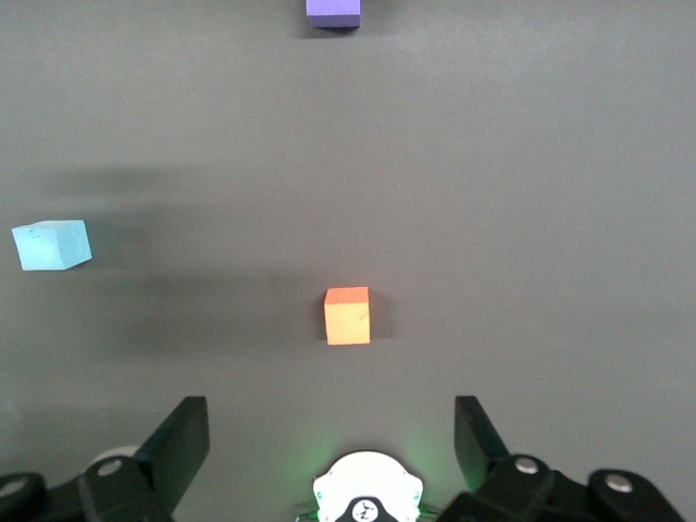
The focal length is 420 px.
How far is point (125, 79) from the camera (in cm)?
55.9
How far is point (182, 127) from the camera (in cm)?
57.5
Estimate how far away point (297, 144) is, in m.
0.577
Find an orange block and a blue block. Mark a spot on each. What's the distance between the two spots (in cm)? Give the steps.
Orange block: at (346, 305), depth ≈ 58.3 cm
Blue block: at (49, 245), depth ≈ 56.8 cm
Difference across the image ≈ 41.3 cm
Depth difference = 58.3 − 56.8 = 1.5 cm
Distance = √(difference across the image² + depth difference²) = √(41.3² + 1.5²) = 41.3 cm
